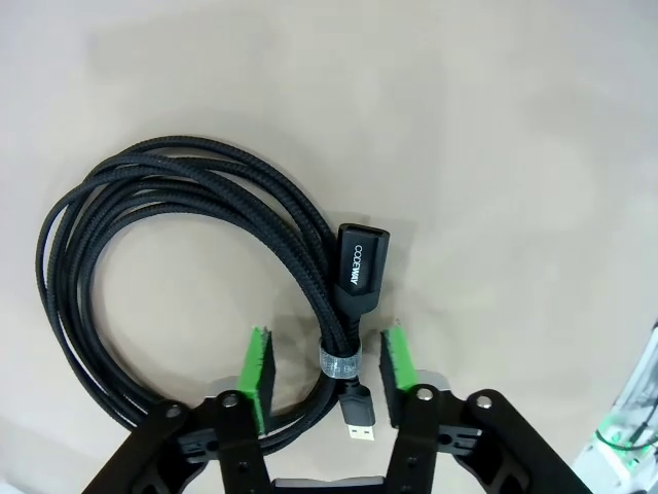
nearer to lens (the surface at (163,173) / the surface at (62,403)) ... the surface at (163,173)
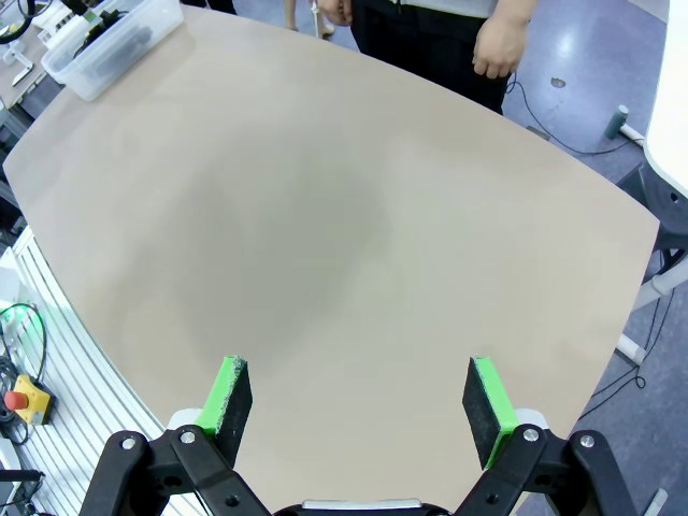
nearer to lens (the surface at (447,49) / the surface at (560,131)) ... the surface at (447,49)
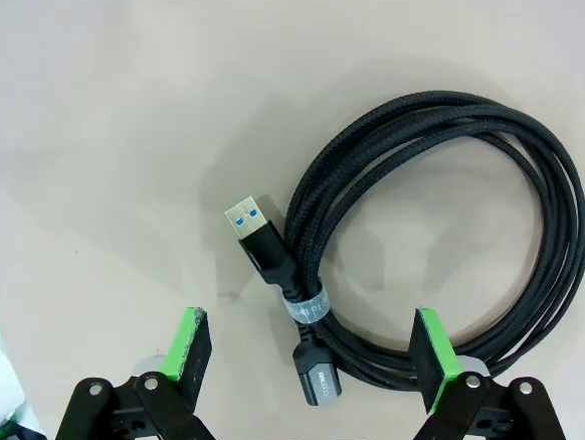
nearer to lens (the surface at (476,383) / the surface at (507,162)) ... the surface at (476,383)
